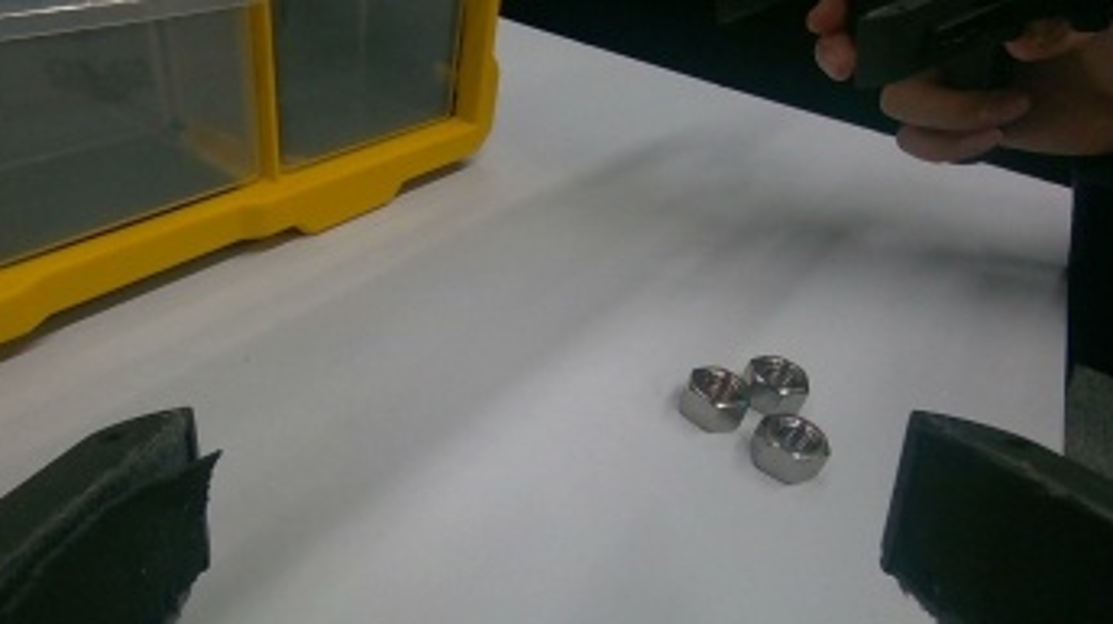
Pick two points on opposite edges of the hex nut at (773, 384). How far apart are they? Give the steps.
True span ≈ 2.0 cm
Endpoints: (749, 384), (807, 384)
Span in pixels = 807 − 749 = 58 px
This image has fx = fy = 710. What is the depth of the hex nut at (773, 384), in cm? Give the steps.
Depth = focal length × true span / span in pixels = 710 × 2.0 / 58 = 24.5 cm
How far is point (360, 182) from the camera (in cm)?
31.0
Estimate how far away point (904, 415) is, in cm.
26.5
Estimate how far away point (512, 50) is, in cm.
54.8
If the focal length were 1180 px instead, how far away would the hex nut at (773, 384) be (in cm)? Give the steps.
Depth = focal length × true span / span in pixels = 1180 × 2.0 / 58 = 40.7 cm
